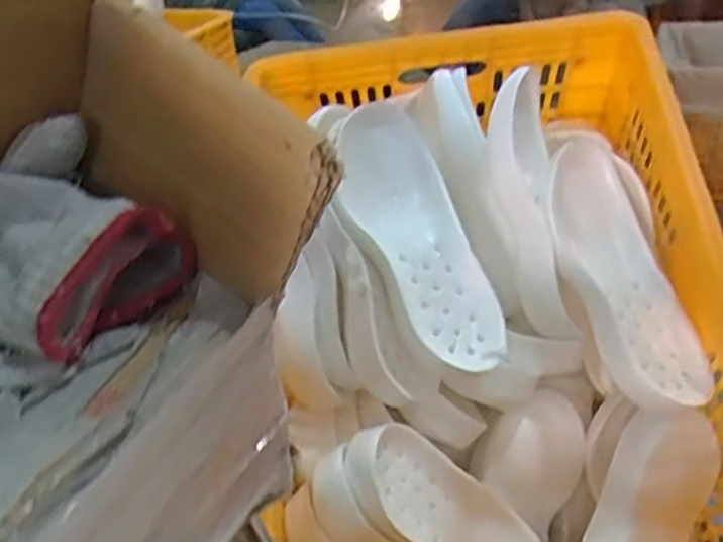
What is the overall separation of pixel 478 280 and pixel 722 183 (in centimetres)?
198.8

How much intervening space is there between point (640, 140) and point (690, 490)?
1.361ft

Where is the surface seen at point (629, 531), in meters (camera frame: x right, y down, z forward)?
(0.275, 0.267, 0.781)

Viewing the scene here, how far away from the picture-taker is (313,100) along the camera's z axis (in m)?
0.97

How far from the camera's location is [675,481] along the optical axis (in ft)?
2.53

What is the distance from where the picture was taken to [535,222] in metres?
0.77

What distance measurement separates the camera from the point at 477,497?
772 mm

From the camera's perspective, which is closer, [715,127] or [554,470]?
[554,470]

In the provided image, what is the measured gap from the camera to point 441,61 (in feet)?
3.09

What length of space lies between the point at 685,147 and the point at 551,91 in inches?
10.08

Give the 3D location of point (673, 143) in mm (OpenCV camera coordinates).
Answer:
(330, -135, 807)

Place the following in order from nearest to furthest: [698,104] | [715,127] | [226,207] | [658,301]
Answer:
[226,207] → [658,301] → [715,127] → [698,104]

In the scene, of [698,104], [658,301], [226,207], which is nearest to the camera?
[226,207]

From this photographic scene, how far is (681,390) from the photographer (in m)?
0.74

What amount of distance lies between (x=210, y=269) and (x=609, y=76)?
745 millimetres

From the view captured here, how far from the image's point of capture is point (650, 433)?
75.5 cm

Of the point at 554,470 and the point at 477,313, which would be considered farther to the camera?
the point at 554,470

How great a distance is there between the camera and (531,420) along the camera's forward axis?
2.701ft

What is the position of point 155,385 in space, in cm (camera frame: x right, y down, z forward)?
(-8.8, 4.9, 32.4)

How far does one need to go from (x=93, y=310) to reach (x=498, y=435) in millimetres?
564

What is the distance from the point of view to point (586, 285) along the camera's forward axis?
0.77 metres

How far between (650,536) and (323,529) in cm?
34.9

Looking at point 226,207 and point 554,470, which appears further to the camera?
point 554,470
